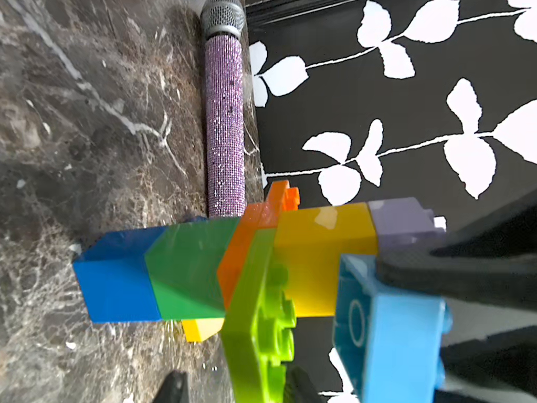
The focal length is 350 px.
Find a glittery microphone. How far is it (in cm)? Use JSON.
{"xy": [226, 123], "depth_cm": 35.5}
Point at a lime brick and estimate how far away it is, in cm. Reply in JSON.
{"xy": [256, 335], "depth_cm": 10.6}
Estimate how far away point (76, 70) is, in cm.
18.7
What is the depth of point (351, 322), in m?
0.11
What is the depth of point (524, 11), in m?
0.64
